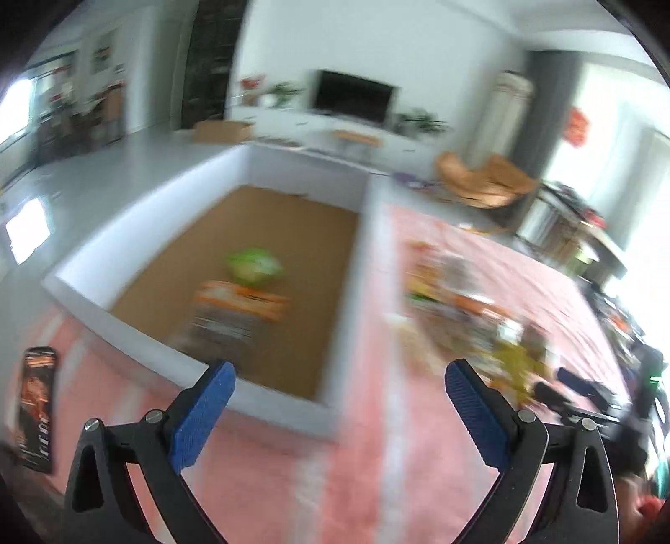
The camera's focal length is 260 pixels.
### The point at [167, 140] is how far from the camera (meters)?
Approximately 2.23 m.

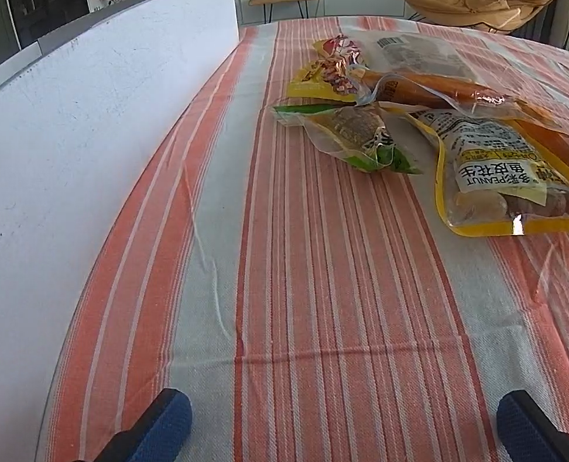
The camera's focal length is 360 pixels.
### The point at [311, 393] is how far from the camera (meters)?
Approximately 0.11 m.

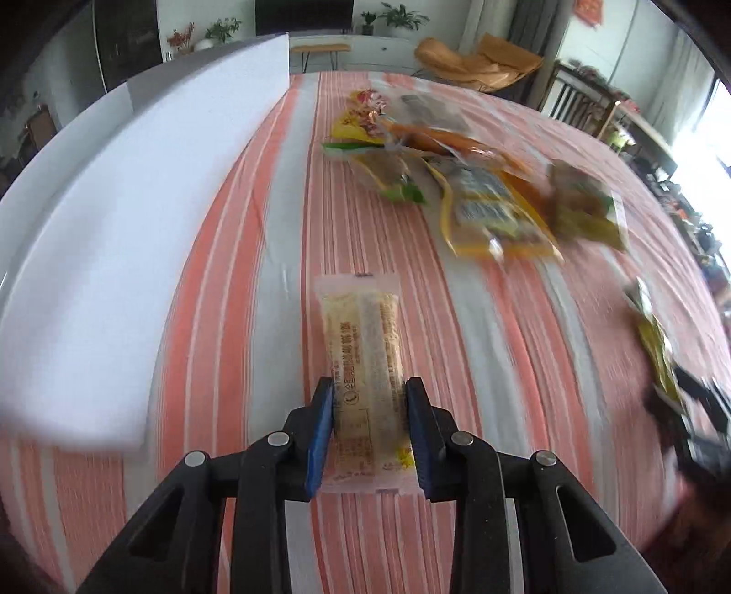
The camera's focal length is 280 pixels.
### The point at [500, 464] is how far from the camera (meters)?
Approximately 0.07 m.

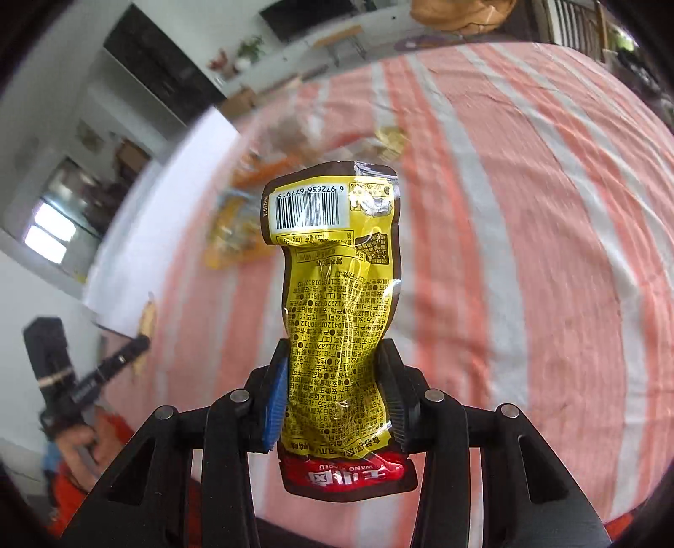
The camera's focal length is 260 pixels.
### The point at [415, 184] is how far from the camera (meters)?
Approximately 0.22 m.

